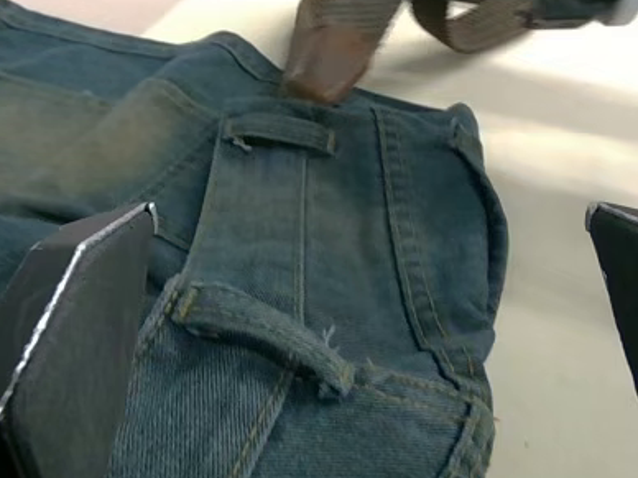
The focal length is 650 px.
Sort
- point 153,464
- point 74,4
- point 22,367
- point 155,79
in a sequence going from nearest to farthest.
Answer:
point 22,367 → point 153,464 → point 155,79 → point 74,4

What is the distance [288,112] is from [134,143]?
76mm

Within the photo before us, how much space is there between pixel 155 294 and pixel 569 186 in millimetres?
222

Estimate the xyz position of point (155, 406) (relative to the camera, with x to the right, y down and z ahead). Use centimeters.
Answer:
(-5.0, 5.0, 20.0)

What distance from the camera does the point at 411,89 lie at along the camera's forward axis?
1.300ft

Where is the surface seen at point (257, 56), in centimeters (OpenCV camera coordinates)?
(-3.7, -11.0, 38.0)

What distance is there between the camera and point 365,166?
308mm

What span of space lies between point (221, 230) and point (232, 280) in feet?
0.09

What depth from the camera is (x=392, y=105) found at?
0.37m

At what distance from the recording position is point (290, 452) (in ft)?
0.64

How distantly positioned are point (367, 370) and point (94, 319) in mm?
151

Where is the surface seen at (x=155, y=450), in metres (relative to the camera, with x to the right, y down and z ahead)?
(-0.048, 0.061, 0.192)

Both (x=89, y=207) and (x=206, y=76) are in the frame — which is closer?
(x=89, y=207)

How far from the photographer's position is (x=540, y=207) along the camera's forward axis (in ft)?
1.06

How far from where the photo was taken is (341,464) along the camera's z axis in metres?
0.20

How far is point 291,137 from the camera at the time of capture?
0.30 metres

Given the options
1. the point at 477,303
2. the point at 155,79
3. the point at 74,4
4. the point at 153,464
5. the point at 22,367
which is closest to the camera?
the point at 22,367

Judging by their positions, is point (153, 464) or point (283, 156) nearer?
point (153, 464)

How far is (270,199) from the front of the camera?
0.28 meters

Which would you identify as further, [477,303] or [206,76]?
[206,76]

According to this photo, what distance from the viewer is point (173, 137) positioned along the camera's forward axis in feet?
1.02

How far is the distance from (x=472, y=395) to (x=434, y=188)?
0.11m

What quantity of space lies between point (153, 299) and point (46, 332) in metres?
0.16
